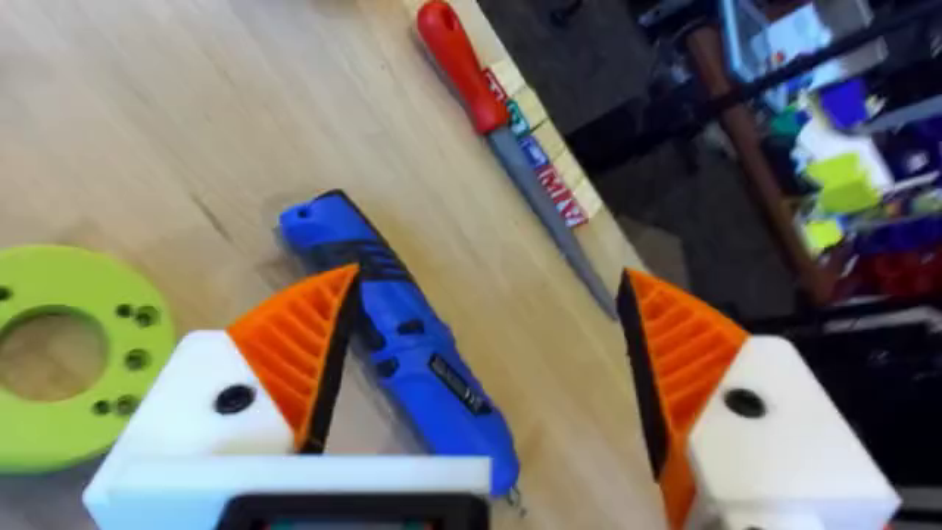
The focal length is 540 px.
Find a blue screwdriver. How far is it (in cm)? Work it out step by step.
Location: (398, 346)
Opposite edges: (310, 200), (504, 494)
Size in the image = √((504 − 310)² + (494 − 200)²) = 352 px
Real size ≈ 19.5 cm
Depth = focal length × real size / size in the image = 540 × 19.5 / 352 = 29.9 cm
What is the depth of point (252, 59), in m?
0.322
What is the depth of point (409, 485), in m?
0.131
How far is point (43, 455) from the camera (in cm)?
19.5
